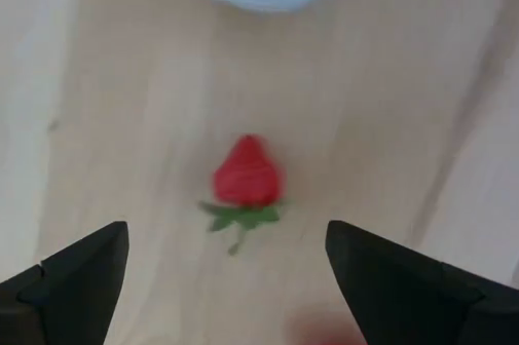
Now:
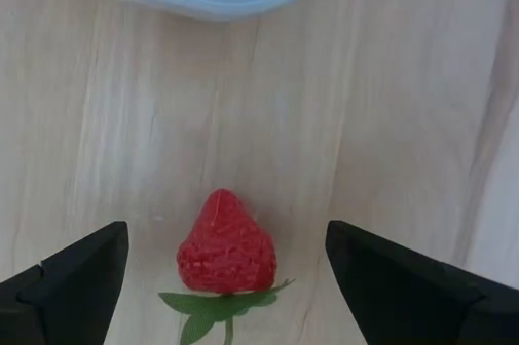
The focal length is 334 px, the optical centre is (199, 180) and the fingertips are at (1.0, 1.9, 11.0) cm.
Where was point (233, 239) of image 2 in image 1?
[251, 170]
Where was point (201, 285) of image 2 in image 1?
[226, 198]
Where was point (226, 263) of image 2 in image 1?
[244, 185]
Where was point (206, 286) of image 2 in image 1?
[229, 199]
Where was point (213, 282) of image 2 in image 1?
[234, 196]
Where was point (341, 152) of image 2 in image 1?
[343, 116]
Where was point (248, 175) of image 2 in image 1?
[269, 127]
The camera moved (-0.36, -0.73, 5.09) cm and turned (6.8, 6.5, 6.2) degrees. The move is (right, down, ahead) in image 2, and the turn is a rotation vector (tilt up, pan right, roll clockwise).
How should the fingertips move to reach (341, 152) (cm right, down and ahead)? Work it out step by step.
In image 1: (343, 116)
Lens distortion: small
With the camera's turn undone = (343, 116) rotated by (-6.8, -6.5, -6.2) degrees = (293, 146)
Disparity in x = 293 − 341 = -48 px
Pixels from centre = 293 − 199 = 94 px
Depth = (focal length × move right − pixels from centre × move ahead) / disparity = (334 × (-0.36) − 94 × 5.09) / (-48) = (-120.24 − 478.46) / (-48) = -598.7 / (-48) = 12.5 cm
Right of the camera = (x − centre x) × depth / focal length = (341 − 199) × 12.5 / 334 = 5.3 cm
Down from the camera = (y − centre y) × depth / focal length = (152 − 180) × 12.5 / 334 = -1.0 cm
Offset = (right, down, depth) − fingertips = (5.3, -1.0, 12.5) − (1.0, 1.9, 11.0) = (4.3, -2.9, 1.5) cm
Between the fingers? no
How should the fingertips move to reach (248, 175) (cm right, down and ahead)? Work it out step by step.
In image 1: (269, 127)
Lens distortion: small
With the camera's turn undone = (269, 127) rotated by (-6.8, -6.5, -6.2) degrees = (226, 163)
Disparity in x = 226 − 248 = -22 px
Pixels from centre = 226 − 199 = 27 px
Depth = (focal length × move right − pixels from centre × move ahead) / disparity = (334 × (-0.36) − 27 × 5.09) / (-22) = (-120.24 − 137.43) / (-22) = -257.67 / (-22) = 11.7 cm
Right of the camera = (x − centre x) × depth / focal length = (248 − 199) × 11.7 / 334 = 1.7 cm
Down from the camera = (y − centre y) × depth / focal length = (175 − 180) × 11.7 / 334 = -0.2 cm
Offset = (right, down, depth) − fingertips = (1.7, -0.2, 11.7) − (1.0, 1.9, 11.0) = (0.7, -2.1, 0.7) cm
Between the fingers? maybe
